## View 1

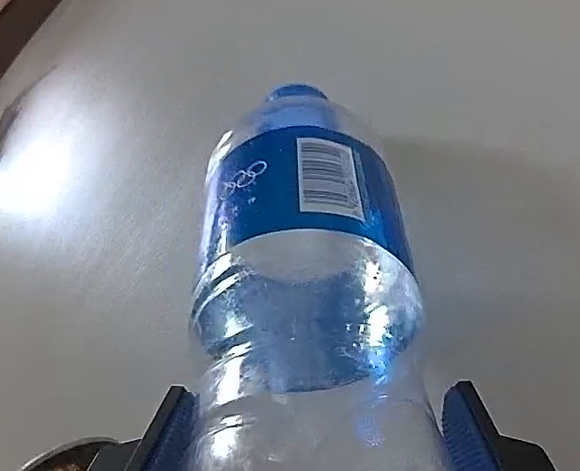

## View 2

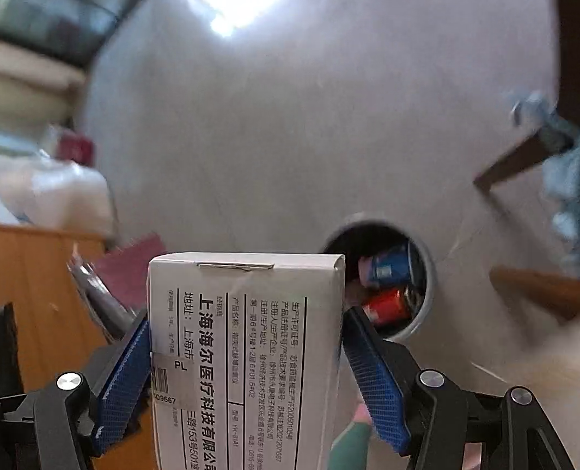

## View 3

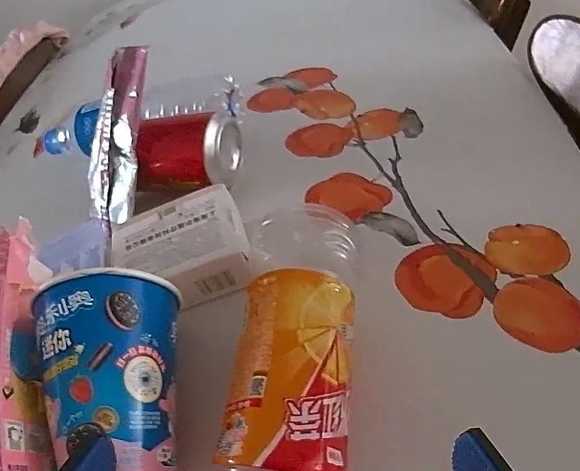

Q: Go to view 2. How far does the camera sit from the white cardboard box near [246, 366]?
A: Somewhere near 99 mm.
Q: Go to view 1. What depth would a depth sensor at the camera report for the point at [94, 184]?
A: Estimated at 305 mm.
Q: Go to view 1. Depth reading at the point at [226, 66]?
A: About 281 mm from the camera.
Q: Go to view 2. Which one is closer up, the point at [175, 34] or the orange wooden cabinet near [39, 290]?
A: The closer one is the orange wooden cabinet near [39, 290].
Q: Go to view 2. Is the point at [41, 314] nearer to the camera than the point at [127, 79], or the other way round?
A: Should be the point at [41, 314].
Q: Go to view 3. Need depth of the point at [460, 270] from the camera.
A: Looks like 261 mm.
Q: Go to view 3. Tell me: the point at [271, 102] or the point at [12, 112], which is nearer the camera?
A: The point at [271, 102], by the look of it.
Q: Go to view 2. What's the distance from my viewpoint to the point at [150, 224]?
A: It's roughly 1198 mm from the lens.
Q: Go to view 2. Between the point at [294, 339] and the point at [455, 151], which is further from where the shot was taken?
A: The more distant is the point at [455, 151].
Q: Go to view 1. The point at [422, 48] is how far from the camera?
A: Roughly 219 mm.
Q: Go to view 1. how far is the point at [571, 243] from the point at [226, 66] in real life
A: Looks like 197 mm.
